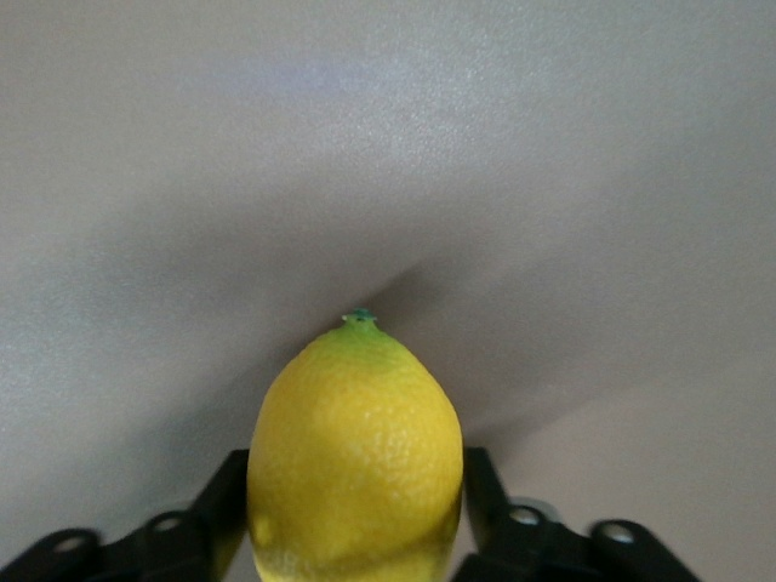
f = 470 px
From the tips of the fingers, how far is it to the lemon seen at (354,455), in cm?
5.4 cm.
